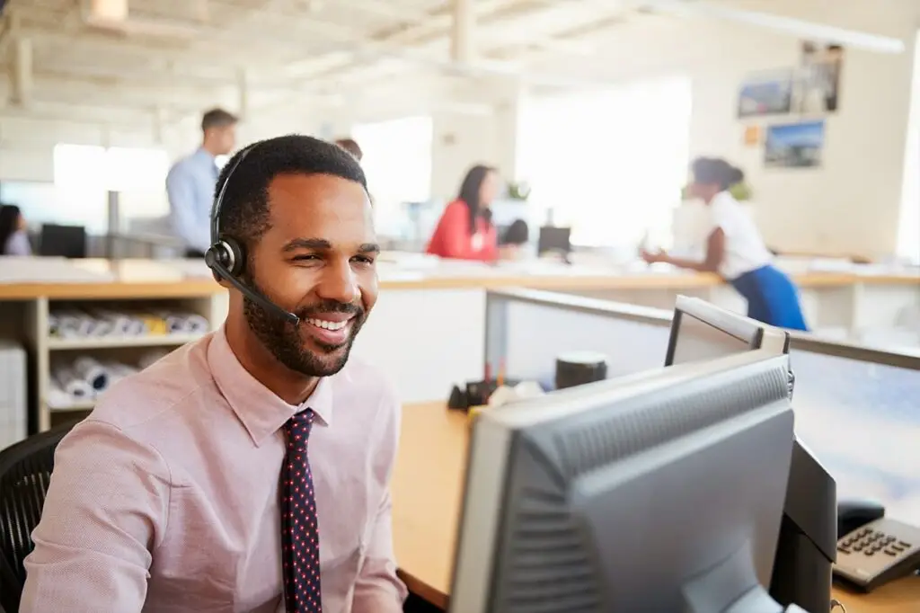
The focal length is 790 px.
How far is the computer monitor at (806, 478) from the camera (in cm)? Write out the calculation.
Edges: (681, 296), (830, 612)
Real size ≈ 37.2 cm
Apparent size = sqrt((830 - 681)^2 + (612 - 296)^2) = 349 px
Depth = focal length * real size / apparent size = 790 * 37.2 / 349 = 84.2 cm
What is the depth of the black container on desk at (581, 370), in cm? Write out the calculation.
Edges: (555, 373), (607, 362)
Real size ≈ 12.4 cm
Apparent size = sqrt((607 - 555)^2 + (373 - 362)^2) = 53 px
Depth = focal length * real size / apparent size = 790 * 12.4 / 53 = 184.8 cm
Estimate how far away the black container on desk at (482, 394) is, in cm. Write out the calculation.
Edges: (447, 400), (517, 382)
Real size ≈ 18.8 cm
Apparent size = sqrt((517 - 447)^2 + (400 - 382)^2) = 72 px
Depth = focal length * real size / apparent size = 790 * 18.8 / 72 = 206.3 cm
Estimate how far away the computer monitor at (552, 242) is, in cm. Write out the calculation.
Edges: (537, 244), (570, 244)
Real size ≈ 24.2 cm
Apparent size = 570 - 537 = 33 px
Depth = focal length * real size / apparent size = 790 * 24.2 / 33 = 579.3 cm
